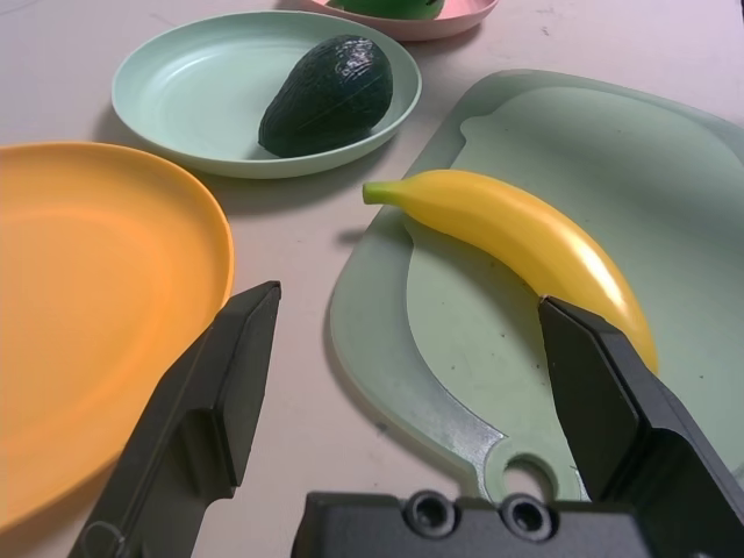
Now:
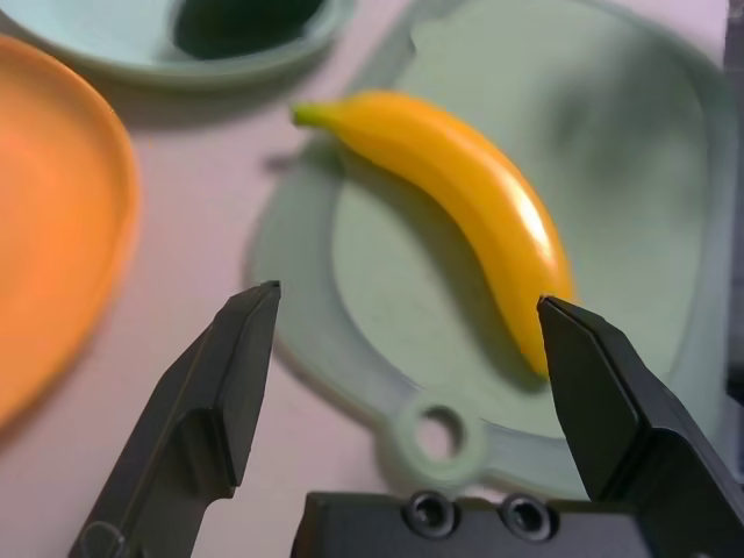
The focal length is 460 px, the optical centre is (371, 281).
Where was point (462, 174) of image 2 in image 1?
[523, 231]
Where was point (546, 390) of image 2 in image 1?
hidden
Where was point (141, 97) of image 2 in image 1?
[235, 192]
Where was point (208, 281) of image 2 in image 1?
[293, 340]
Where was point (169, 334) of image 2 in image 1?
hidden
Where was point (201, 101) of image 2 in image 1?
[284, 192]
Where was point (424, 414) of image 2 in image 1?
[511, 462]
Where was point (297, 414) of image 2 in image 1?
[380, 462]
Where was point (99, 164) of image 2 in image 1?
[201, 243]
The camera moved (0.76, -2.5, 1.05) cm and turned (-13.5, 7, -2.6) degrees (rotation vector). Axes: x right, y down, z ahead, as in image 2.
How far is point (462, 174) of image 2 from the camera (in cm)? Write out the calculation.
Match in image 1: (523, 231)
Lens distortion: small
With the camera's turn undone = (523, 231) rotated by (13.5, -7, 2.6) degrees = (473, 126)
Parallax in y = 126 − 174 = -48 px
Pixels from centre = 126 − 281 = -155 px
Depth = (focal length × move down − pixels from centre × move ahead) / parallax = (460 × (-2.5) − (-155) × 1.05) / (-48) = (-1150 − (-162.75)) / (-48) = -987.25 / (-48) = 20.6 cm
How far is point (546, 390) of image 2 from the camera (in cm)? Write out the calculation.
Match in image 1: hidden, so can't triangulate
Estimated depth ≈ 19.4 cm
